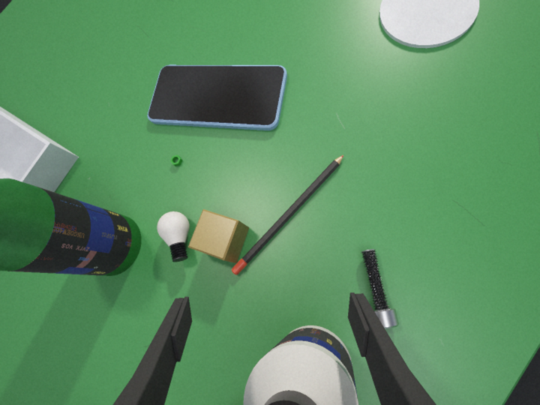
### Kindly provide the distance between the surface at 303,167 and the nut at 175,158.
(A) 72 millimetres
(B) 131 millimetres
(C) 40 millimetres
(B)

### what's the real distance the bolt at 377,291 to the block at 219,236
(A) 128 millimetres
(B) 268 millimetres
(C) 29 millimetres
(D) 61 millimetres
(A)

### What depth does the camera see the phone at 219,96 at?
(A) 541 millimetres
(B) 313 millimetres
(B)

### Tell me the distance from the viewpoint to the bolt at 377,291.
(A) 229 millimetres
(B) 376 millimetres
(A)

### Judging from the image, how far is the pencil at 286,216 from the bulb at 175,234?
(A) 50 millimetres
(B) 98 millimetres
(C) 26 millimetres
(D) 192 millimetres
(B)

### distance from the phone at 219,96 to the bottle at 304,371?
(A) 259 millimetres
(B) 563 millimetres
(A)

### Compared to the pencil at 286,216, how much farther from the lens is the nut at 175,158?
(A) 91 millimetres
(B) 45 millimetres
(B)

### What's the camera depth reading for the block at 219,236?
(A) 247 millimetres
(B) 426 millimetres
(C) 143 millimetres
(A)

